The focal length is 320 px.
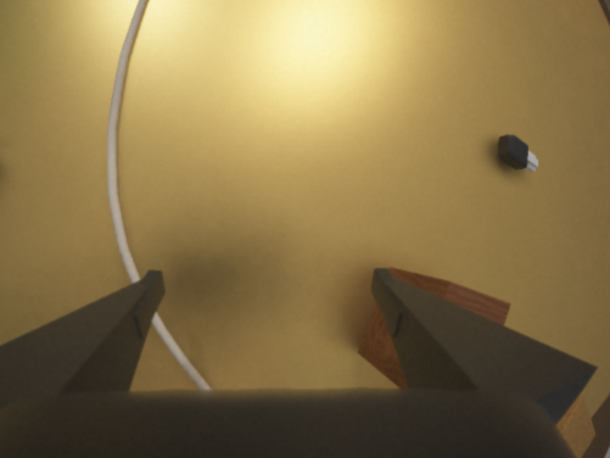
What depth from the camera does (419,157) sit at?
159 millimetres

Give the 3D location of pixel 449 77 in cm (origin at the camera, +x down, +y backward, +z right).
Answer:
(-9.1, -16.7, 9.3)

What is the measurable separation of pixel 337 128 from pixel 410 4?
0.111m

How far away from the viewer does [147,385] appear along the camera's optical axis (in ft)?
0.400

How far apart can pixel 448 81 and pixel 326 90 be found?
3.36 inches

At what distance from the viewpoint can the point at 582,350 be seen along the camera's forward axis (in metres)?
0.241

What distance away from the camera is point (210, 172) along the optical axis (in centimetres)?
12.8

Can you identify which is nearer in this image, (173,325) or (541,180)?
(173,325)

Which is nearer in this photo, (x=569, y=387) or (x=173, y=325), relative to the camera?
(x=569, y=387)

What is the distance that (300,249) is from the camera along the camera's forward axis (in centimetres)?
14.1

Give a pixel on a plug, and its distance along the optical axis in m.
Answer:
(516, 154), 0.169 m

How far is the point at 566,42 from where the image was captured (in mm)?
231

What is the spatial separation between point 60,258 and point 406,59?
8.11 inches

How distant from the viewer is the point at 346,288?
14.8 centimetres

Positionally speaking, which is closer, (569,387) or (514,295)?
(569,387)

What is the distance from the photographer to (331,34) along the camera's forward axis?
0.472 feet

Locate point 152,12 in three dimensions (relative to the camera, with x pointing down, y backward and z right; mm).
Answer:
(-106, -116, -72)

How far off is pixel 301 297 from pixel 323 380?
1.83 inches
